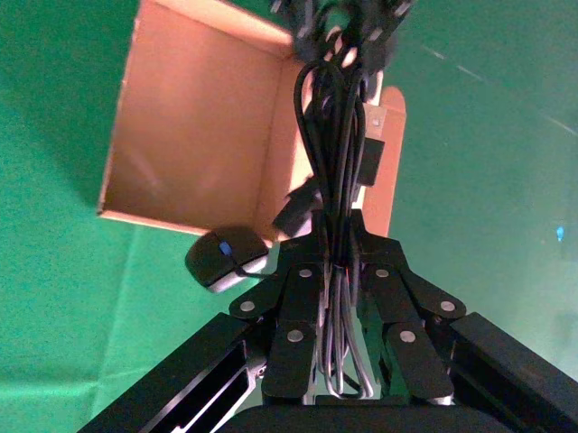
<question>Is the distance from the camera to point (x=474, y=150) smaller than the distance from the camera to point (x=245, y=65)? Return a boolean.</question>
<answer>False</answer>
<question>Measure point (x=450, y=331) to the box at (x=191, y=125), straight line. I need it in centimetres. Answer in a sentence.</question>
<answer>The distance is about 40.6 cm.</answer>
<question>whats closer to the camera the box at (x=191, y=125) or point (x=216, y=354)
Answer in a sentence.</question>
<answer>Point (x=216, y=354) is nearer the lens.</answer>
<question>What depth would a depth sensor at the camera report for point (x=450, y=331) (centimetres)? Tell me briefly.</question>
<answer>Looks like 9.4 cm.</answer>
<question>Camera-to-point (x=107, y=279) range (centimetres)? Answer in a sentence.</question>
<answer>The depth is 40.8 cm.</answer>
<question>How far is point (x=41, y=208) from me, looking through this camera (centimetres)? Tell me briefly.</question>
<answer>Maybe 38.1 cm.</answer>
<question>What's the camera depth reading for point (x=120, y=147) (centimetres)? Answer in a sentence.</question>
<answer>That's 41.3 cm.</answer>
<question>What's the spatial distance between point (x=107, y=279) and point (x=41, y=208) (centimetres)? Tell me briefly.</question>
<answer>Straight line: 8.9 cm.</answer>
